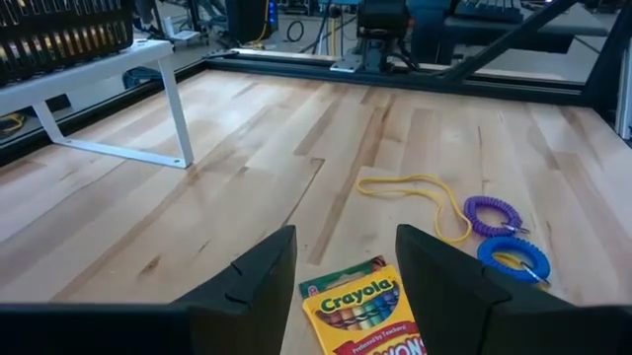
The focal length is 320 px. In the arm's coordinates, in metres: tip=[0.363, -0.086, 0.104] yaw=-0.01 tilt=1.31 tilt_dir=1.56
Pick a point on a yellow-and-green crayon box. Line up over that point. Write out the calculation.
Yellow-and-green crayon box: at (360, 311)
Where the gripper would land: below the picture
Gap right in the picture ≈ 0.019 m
Gap up in the picture ≈ 0.043 m
Picture right, in the arm's axes = (cos(yaw), sin(yaw)) = (cos(-0.01), sin(-0.01)) = (1.000, -0.010)
Picture up, in the arm's axes = (-sin(yaw), cos(yaw)) = (0.010, 1.000)
Move = gap right × picture right + gap up × picture up = 0.019 × (1.000, -0.010) + 0.043 × (0.010, 1.000) = (0.019, 0.043) m
Target = tip + move = (0.363, -0.086) + (0.019, 0.043) = (0.382, -0.043) m
Length of the move = √(0.019² + 0.043²) = 0.047 m
Lined up before the move (within 0.02 m)? 0.047 ≥ 0.02, so no
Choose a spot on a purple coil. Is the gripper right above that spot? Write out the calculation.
Purple coil: at (493, 213)
Where the gripper would land: below the picture
Gap right in the picture ≈ 0.154 m
Gap up in the picture ≈ 0.148 m
Picture right, in the arm's axes = (cos(yaw), sin(yaw)) = (cos(-0.01), sin(-0.01)) = (1.000, -0.010)
Picture up, in the arm's axes = (-sin(yaw), cos(yaw)) = (0.010, 1.000)
Move = gap right × picture right + gap up × picture up = 0.154 × (1.000, -0.010) + 0.148 × (0.010, 1.000) = (0.155, 0.146) m
Target = tip + move = (0.363, -0.086) + (0.155, 0.146) = (0.518, 0.060) m
Length of the move = √(0.155² + 0.146²) = 0.213 m
Lined up (within 0.02 m)? 0.213 ≥ 0.02, so no
